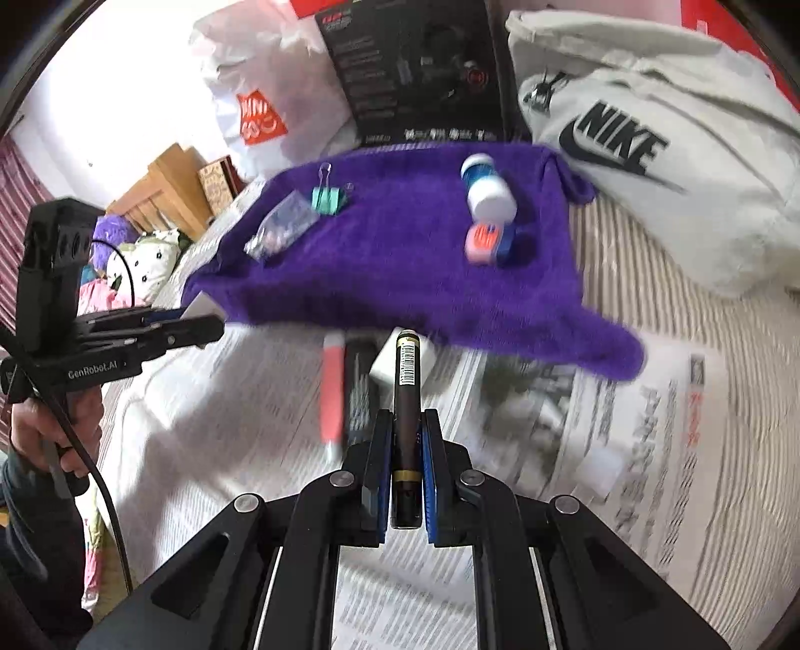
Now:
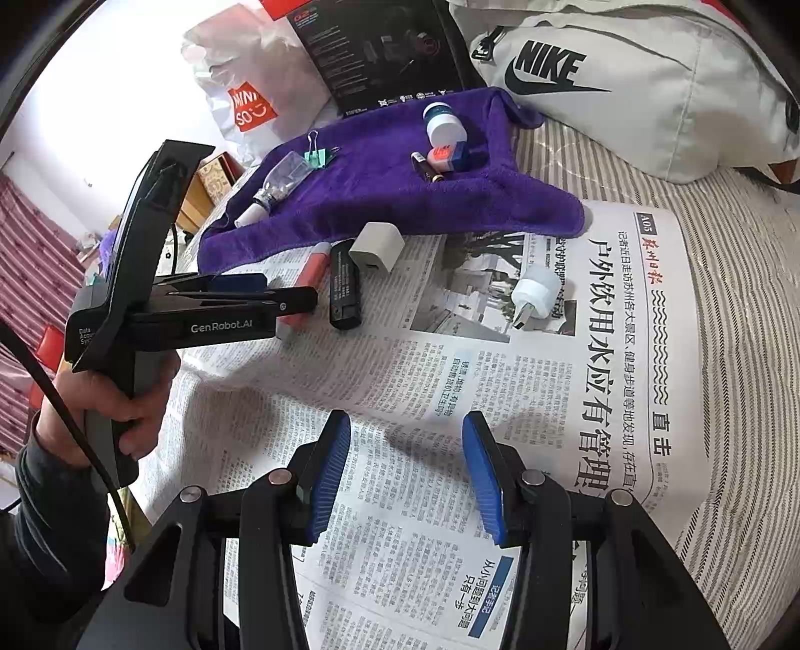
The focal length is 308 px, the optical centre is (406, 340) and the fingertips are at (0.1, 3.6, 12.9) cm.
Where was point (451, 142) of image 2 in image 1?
[497, 221]
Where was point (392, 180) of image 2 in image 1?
[423, 259]
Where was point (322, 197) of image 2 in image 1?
[333, 257]
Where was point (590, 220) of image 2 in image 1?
[644, 359]
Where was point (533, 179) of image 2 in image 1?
[597, 310]
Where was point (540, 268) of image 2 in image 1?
[586, 422]
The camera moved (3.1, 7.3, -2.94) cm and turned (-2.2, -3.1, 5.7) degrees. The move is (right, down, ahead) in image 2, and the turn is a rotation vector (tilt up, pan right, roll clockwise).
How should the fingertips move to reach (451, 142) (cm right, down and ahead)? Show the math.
In image 1: (497, 221)
Lens distortion: large, but it has little effect on this depth
Corrected for the turn = (497, 221) rotated by (2.2, 3.1, -5.7) degrees = (504, 195)
Parallax in x = 504 - 451 = 53 px
Pixels from centre = 504 - 406 = 98 px
Depth = (focal length · move right - pixels from centre · move ahead) / parallax = (308 · 3.1 - 98 · (-2.94)) / 53 = (954.8 - (-288.12)) / 53 = 1242.92 / 53 = 23.5 cm
Right of the camera ≈ 4.0 cm
Down from the camera ≈ -18.0 cm
From the fingertips = (right, down, depth) - fingertips = (4.0, -18.0, 23.5) - (0.1, 3.6, 12.9) = (3.9, -21.6, 10.6) cm
Is that point where the fingertips would close? no
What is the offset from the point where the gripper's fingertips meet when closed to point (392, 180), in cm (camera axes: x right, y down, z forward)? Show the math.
In image 1: (423, 259)
Lens distortion: too large to triangulate
Estimated depth ≈ 26.2 cm
Right of the camera ≈ -1.3 cm
Down from the camera ≈ -15.0 cm
From the fingertips = (right, down, depth) - fingertips = (-1.3, -15.0, 26.2) - (0.1, 3.6, 12.9) = (-1.4, -18.6, 13.3) cm
Is that point where the fingertips would close? no
